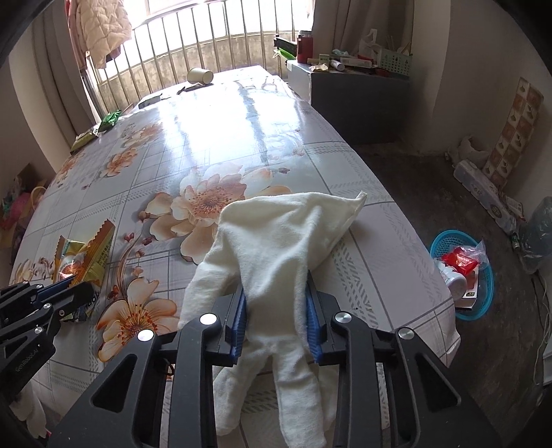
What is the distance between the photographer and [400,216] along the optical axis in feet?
0.499

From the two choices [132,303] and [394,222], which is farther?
[394,222]

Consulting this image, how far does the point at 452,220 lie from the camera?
0.699 metres

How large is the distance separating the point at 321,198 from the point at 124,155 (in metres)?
0.307

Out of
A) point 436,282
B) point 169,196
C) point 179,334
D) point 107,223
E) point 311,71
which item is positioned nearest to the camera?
point 179,334

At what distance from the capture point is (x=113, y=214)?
180 millimetres

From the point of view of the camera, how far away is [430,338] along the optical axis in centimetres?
9.3

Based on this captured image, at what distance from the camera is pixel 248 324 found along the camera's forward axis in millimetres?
100

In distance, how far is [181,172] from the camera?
0.678ft

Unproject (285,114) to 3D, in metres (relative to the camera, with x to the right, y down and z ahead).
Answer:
(0.015, -0.159, 0.267)

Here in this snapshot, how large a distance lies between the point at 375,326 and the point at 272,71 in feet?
7.652

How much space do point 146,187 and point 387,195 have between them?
0.798 feet

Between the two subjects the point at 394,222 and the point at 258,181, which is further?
the point at 258,181

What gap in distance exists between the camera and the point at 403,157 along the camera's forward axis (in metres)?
0.958

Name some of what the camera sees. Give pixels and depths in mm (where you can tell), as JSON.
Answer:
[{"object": "grey cabinet", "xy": [358, 100], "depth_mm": 798}, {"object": "blue basket", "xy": [482, 289]}, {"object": "barred window", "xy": [221, 45]}, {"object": "white cloth glove", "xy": [276, 248], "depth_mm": 114}]

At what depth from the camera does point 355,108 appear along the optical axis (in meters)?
0.834

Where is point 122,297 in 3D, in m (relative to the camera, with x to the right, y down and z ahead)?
(-0.117, 0.053, 0.127)

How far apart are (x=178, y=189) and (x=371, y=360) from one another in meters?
0.203
